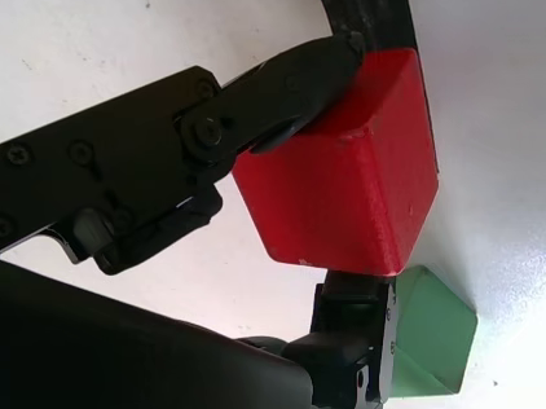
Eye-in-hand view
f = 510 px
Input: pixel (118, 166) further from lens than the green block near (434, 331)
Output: No.
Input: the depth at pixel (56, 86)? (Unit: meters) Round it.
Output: 0.28 m.
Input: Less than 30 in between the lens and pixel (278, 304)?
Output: Yes.
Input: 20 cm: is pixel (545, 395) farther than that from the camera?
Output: Yes.
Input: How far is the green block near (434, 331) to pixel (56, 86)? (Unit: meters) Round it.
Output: 0.23 m.
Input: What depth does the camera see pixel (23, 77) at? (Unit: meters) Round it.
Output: 0.28 m.
